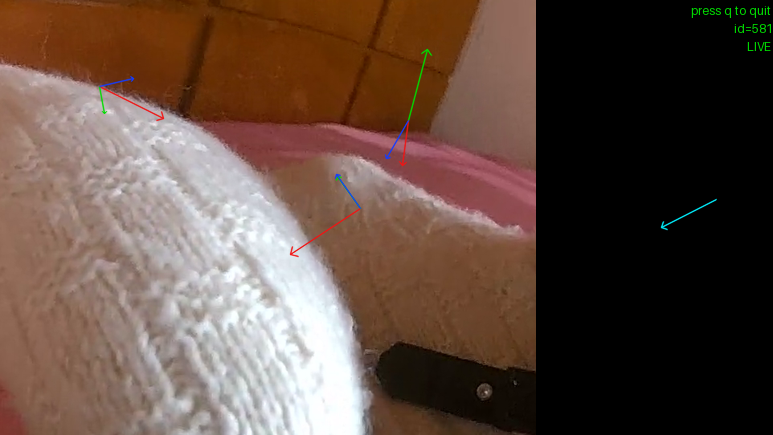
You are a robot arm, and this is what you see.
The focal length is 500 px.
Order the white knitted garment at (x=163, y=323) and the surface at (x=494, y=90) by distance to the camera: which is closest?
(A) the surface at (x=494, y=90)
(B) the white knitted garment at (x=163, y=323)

(B)

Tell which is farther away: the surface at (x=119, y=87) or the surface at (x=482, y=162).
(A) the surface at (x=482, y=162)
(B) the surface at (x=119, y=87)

(A)

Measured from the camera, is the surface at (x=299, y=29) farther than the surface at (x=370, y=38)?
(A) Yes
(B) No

(B)

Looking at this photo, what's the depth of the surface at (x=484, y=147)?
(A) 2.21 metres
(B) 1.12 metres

(B)

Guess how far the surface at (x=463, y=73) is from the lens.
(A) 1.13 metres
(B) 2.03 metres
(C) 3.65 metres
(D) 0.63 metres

(A)

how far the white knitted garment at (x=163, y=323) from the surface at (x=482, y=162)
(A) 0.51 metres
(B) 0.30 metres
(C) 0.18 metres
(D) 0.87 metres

(D)

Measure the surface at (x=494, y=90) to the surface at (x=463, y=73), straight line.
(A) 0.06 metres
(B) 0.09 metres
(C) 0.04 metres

(B)

